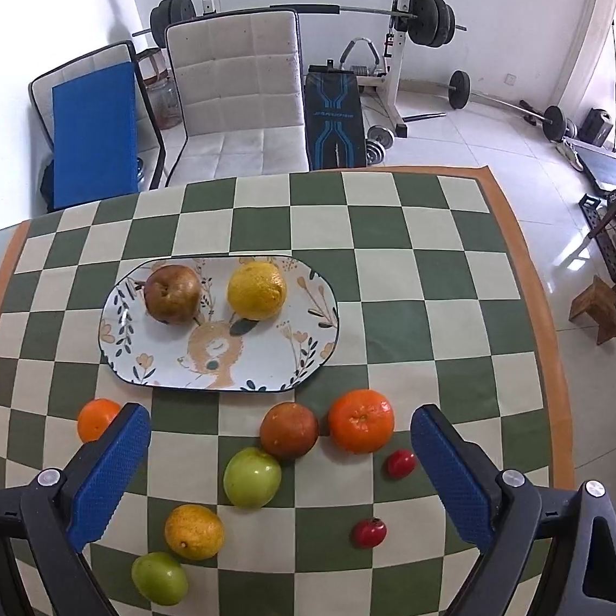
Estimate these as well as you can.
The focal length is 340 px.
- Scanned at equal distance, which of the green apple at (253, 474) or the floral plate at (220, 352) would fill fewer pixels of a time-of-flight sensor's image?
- the green apple
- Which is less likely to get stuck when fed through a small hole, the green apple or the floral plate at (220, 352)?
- the green apple
